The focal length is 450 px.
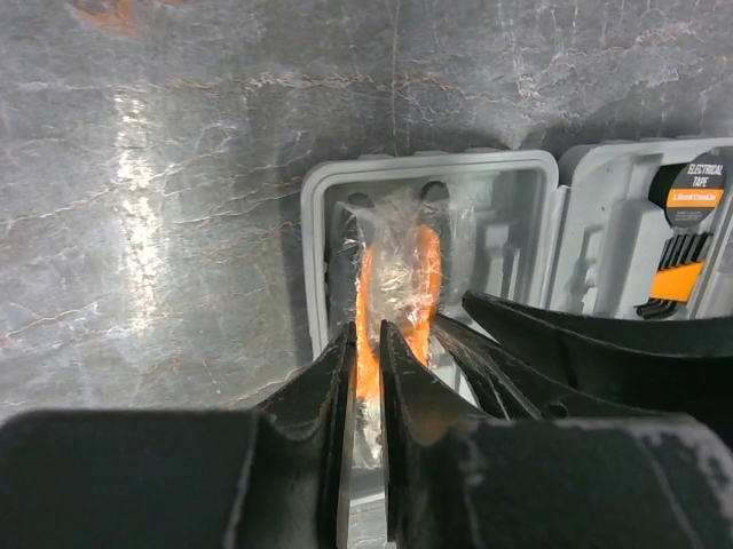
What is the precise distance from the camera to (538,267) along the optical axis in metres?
0.228

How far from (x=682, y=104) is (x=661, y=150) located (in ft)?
0.141

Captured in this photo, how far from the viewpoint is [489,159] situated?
193mm

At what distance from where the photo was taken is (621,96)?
0.229 meters

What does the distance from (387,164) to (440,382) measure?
0.109m

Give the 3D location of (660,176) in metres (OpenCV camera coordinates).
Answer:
(0.159, -0.055, 0.246)

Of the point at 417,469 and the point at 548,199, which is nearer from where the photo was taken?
the point at 417,469

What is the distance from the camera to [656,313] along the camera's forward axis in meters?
0.286

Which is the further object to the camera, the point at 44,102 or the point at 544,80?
the point at 544,80

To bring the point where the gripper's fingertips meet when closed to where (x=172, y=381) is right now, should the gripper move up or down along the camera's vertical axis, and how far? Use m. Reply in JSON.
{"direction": "down", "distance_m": 0.032}

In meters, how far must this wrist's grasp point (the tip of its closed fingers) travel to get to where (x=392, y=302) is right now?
0.061

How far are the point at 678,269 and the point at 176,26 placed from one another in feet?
0.959

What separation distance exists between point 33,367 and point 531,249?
238 mm

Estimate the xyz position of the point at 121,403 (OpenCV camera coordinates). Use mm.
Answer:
(-122, 62, 216)

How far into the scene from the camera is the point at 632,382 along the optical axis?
0.153 meters

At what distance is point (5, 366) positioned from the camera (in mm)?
193

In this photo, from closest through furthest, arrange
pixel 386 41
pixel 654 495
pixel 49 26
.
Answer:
pixel 654 495 → pixel 49 26 → pixel 386 41

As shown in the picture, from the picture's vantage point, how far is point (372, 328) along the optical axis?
8.19 inches

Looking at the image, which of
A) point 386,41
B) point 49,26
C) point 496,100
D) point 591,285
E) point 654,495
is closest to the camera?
point 654,495

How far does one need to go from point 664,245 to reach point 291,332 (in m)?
0.222

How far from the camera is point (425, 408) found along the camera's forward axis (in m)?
0.079

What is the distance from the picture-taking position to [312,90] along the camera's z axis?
184 mm

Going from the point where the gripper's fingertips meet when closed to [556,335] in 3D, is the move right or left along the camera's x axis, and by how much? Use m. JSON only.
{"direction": "right", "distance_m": 0.073}

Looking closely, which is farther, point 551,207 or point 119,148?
point 551,207

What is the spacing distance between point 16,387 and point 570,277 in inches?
11.31

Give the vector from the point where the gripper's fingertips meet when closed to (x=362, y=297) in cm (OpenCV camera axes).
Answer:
(-0.3, -1.0, 5.0)

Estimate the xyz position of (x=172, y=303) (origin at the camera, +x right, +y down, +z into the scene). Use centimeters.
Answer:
(-9.1, 1.3, 20.3)
